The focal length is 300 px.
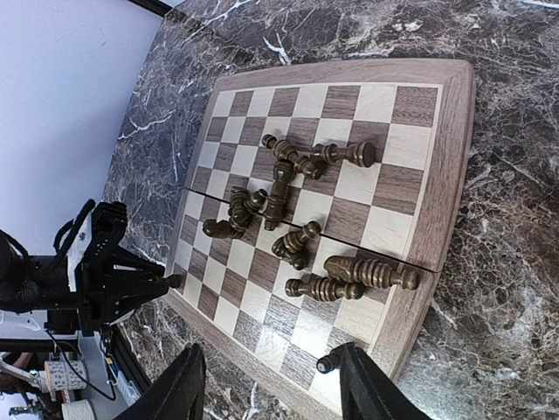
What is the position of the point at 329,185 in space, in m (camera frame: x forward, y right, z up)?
(0.218, 0.044, 0.019)

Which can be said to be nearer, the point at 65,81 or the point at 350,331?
the point at 350,331

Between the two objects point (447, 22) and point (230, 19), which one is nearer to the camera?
point (447, 22)

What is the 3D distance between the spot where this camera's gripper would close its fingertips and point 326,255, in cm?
12.5

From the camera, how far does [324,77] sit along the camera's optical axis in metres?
0.236

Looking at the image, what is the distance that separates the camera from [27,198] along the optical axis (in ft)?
1.840

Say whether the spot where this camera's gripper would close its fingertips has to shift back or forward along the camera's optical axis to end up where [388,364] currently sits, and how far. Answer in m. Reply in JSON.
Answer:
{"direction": "forward", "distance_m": 0.072}

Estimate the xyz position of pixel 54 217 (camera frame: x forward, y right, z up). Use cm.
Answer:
(62.1, -54.5, -1.7)

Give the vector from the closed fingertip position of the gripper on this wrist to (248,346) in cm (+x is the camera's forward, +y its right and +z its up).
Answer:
(15.5, -2.0, -6.9)

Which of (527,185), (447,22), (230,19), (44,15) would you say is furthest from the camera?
(44,15)

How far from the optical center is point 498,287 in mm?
149

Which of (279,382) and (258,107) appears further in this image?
(258,107)

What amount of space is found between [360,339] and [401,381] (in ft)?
0.167

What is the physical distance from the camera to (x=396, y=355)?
16.4 cm

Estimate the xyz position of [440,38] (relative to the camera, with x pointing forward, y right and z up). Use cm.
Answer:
(19.1, 14.0, 14.1)

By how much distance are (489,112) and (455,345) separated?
0.162 meters

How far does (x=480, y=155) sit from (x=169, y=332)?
0.412 metres

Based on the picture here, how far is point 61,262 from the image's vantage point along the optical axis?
0.782ft

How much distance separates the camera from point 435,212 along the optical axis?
164 millimetres

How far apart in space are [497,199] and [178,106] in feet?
1.484

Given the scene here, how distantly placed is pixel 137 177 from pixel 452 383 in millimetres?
557

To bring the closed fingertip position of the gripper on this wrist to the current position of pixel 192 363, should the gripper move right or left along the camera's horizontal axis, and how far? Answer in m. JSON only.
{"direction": "left", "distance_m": 0.026}

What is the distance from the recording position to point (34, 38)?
1.534ft

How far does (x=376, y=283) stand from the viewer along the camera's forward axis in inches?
6.64

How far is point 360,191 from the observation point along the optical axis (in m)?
0.201

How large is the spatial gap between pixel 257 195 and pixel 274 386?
0.162 meters

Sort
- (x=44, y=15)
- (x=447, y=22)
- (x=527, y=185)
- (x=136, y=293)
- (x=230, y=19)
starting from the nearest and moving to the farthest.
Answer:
(x=527, y=185)
(x=447, y=22)
(x=136, y=293)
(x=230, y=19)
(x=44, y=15)
